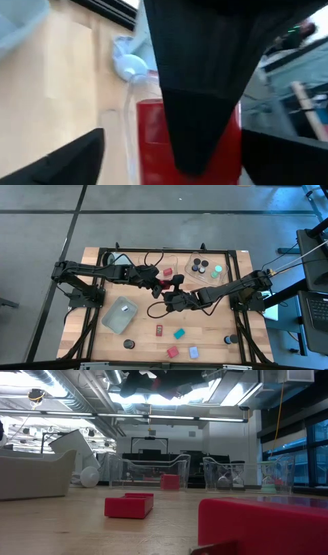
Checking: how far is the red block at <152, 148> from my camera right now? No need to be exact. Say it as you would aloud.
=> Ninety-eight millimetres.
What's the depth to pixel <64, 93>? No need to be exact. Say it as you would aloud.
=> Three hundred fifty-seven millimetres.
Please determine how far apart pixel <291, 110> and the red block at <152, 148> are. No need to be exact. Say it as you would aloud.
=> Three thousand two hundred fifty-four millimetres.
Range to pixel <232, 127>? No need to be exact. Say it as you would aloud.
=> Ninety-five millimetres.
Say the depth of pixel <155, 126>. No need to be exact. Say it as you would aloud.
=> Ninety-nine millimetres.
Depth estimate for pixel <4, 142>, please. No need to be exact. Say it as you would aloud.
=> Two hundred sixty-one millimetres.
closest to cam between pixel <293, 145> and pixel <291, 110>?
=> Pixel <293, 145>.
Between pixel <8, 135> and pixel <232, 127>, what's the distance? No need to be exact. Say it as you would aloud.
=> Two hundred ninety millimetres.
